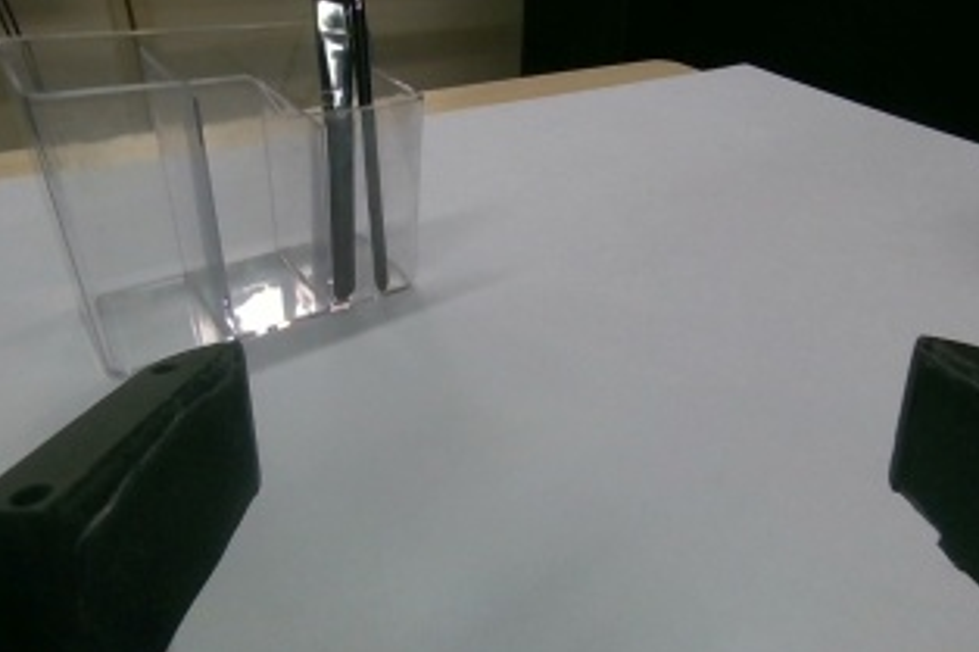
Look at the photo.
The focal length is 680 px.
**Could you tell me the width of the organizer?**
12.6 cm

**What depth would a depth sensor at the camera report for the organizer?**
20.3 cm

